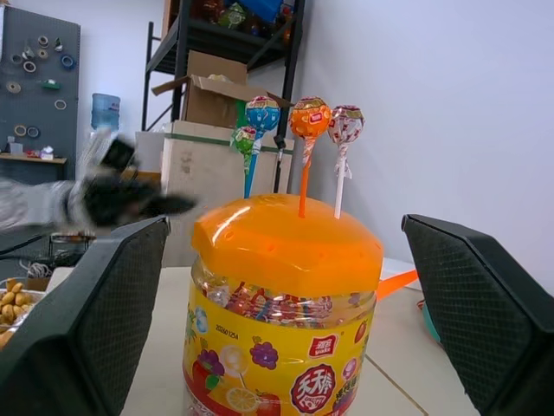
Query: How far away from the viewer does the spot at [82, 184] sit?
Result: 0.371 meters
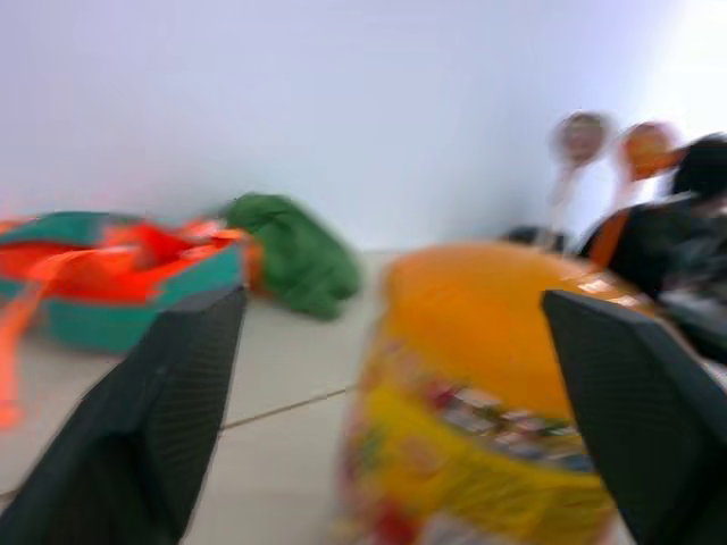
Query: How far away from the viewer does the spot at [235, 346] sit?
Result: 0.095 meters
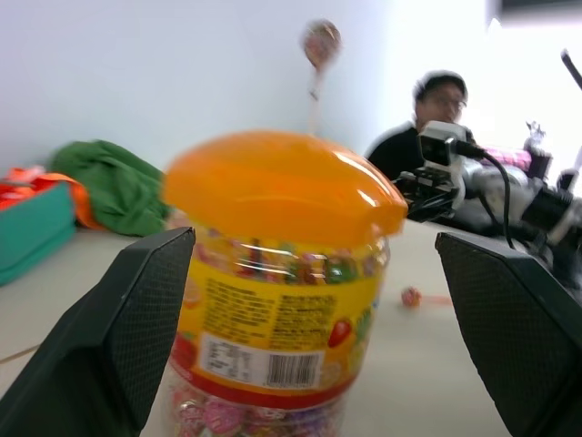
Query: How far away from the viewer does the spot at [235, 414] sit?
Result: 0.191 meters
